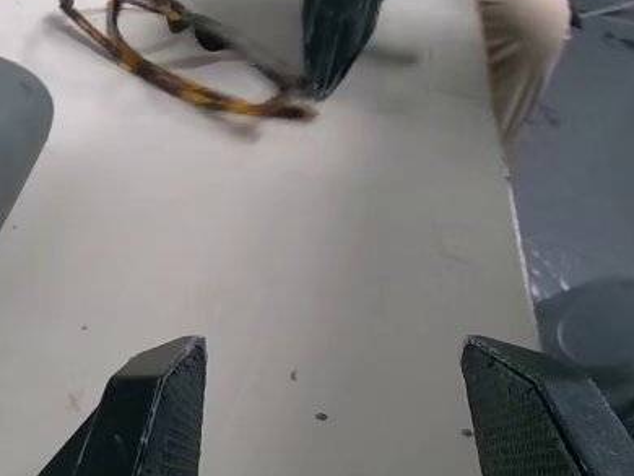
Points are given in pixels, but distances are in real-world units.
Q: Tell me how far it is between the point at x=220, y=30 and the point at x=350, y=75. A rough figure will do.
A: ~6cm.
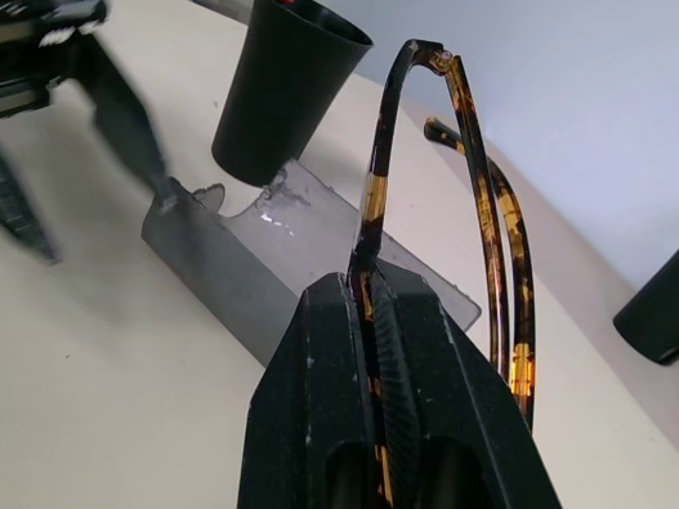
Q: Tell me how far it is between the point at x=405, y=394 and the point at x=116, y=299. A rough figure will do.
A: ~18cm.
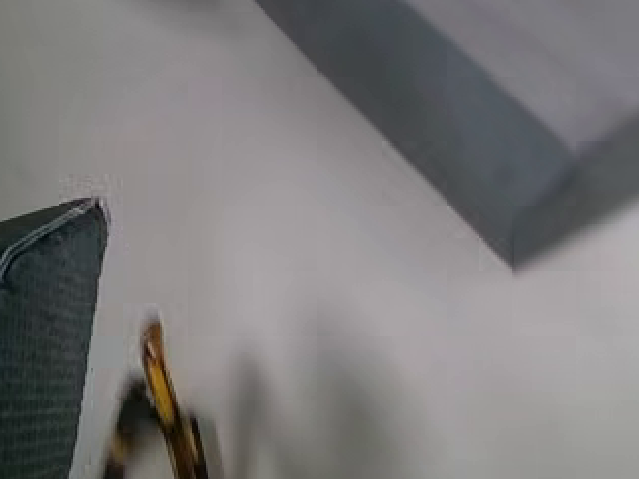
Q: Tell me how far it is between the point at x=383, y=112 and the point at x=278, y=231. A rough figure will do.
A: ~4cm.
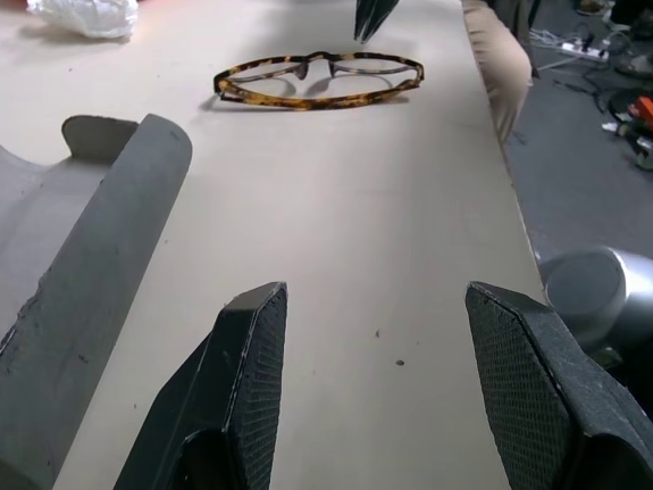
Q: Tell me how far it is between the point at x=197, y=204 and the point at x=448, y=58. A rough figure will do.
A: ~23cm.
